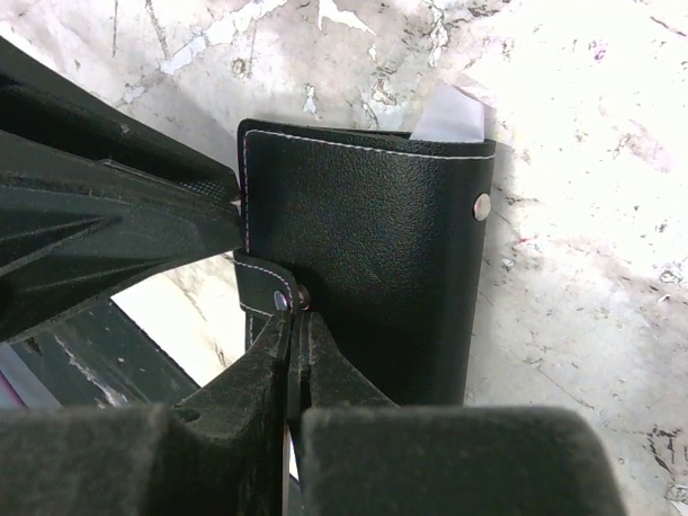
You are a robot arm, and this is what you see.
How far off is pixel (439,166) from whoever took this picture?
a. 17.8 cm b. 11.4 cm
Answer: b. 11.4 cm
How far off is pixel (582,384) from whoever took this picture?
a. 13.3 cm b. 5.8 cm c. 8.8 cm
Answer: a. 13.3 cm
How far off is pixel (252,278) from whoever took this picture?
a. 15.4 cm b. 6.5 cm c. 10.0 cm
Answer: a. 15.4 cm
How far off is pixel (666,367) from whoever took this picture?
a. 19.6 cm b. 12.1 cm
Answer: b. 12.1 cm
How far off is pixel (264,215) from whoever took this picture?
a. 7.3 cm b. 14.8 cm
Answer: b. 14.8 cm
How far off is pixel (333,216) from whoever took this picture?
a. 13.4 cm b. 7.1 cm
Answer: a. 13.4 cm
